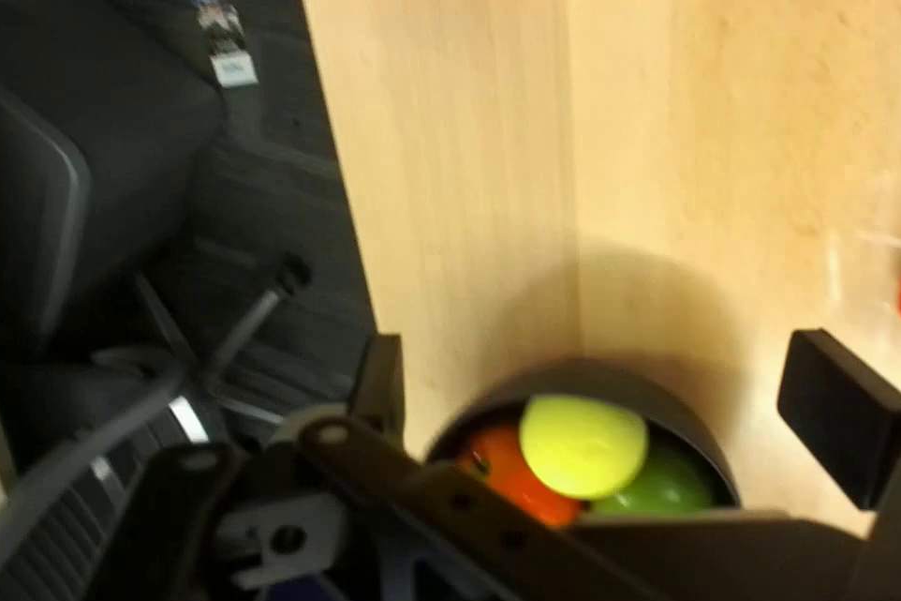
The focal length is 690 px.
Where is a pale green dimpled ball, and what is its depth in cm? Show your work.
Pixel: (583, 437)
Opposite edges: (520, 433), (643, 463)
Apparent span = sqrt((643 - 520)^2 + (463 - 433)^2) = 127 px
True span ≈ 6.0 cm
Distance from the camera = focal length * true span / apparent span = 690 * 6.0 / 127 = 32.6 cm
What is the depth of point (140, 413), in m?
1.189
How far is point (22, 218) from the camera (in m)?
1.085
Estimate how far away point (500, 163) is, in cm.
33.3
